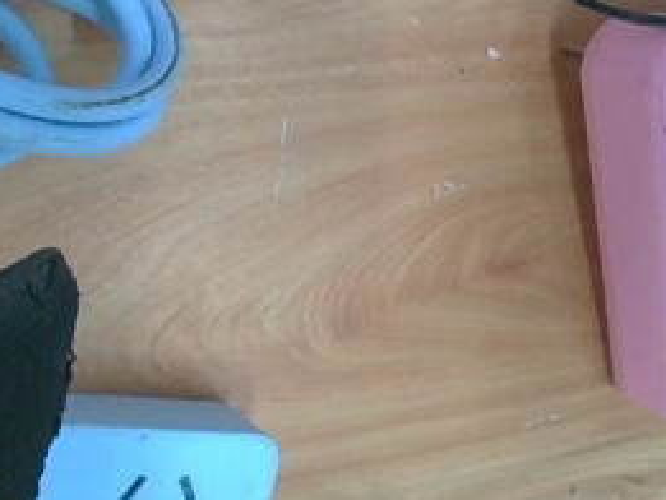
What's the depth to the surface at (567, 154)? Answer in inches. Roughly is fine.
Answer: Its depth is about 13 inches.
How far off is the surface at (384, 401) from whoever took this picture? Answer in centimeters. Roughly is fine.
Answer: The camera is 33 centimeters from the surface at (384, 401).
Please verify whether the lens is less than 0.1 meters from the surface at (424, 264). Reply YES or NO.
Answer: NO
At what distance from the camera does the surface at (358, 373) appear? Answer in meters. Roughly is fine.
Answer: 0.32 meters from the camera.
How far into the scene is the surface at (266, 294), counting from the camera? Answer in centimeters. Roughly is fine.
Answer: About 30 centimeters.
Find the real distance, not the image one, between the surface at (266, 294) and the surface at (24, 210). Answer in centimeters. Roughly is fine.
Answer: About 7 centimeters.
